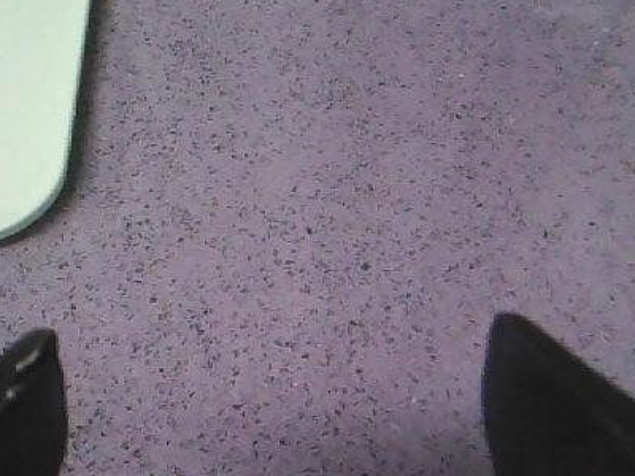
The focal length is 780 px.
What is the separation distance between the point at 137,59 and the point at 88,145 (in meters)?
0.053

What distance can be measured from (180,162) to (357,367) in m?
0.115

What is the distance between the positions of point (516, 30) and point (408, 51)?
0.179 feet

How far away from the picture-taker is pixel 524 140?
1.128ft

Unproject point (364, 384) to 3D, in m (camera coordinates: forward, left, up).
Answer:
(0.287, -0.016, -0.052)

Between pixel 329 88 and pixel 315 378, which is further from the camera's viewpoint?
pixel 329 88

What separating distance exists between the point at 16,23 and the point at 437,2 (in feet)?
0.677

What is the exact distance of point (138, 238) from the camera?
1.021 feet

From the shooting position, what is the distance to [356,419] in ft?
0.922

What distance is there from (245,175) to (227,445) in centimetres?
11.1

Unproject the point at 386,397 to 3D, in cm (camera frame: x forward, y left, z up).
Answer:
(28.5, -2.4, -5.6)

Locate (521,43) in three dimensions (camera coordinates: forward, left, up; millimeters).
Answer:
(372, -97, 93)

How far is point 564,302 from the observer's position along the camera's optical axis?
0.306m

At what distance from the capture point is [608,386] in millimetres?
97

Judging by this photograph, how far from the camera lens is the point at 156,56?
14.17 inches

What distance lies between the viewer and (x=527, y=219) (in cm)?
32.4

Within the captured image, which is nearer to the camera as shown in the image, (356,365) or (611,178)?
(356,365)

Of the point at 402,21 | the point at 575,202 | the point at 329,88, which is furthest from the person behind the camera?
the point at 402,21

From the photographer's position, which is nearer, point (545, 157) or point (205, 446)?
point (205, 446)

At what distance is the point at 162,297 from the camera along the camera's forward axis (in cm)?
30.0

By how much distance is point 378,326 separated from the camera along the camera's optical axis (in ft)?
0.978

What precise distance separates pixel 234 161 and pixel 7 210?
95 millimetres

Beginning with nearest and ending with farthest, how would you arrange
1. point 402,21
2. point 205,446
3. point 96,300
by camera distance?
point 205,446, point 96,300, point 402,21
